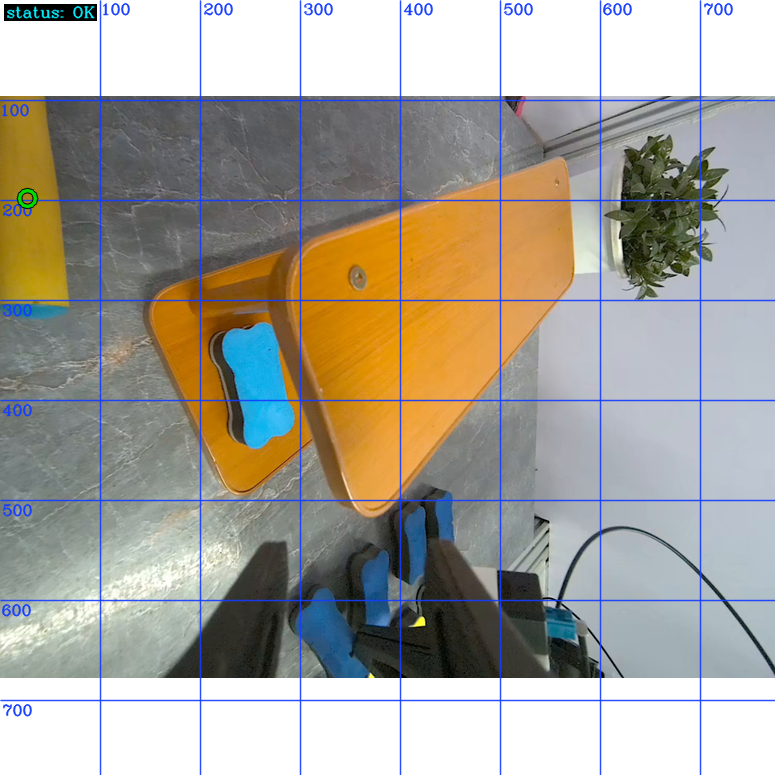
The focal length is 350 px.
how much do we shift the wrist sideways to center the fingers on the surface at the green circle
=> Lining my fingers up with the surface at the green circle takes a sideways move of 13.8 cm left.
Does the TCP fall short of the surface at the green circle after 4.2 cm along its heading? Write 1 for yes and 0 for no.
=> 1
